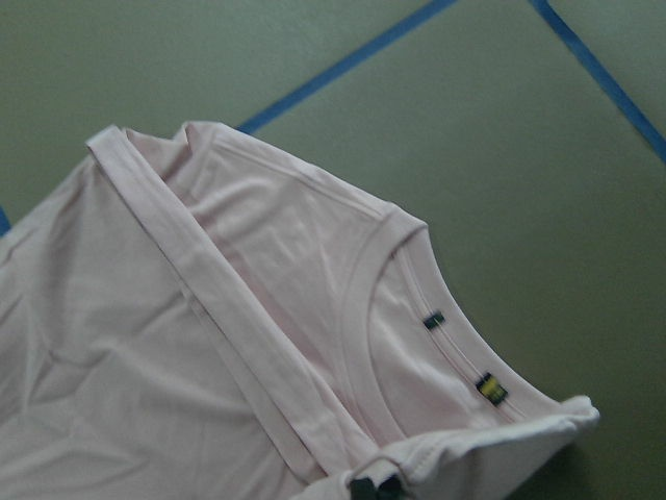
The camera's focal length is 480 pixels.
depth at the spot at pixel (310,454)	28.8 cm
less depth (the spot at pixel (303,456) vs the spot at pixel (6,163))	the spot at pixel (303,456)
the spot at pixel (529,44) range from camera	32.6 cm
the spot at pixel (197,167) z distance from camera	32.6 cm
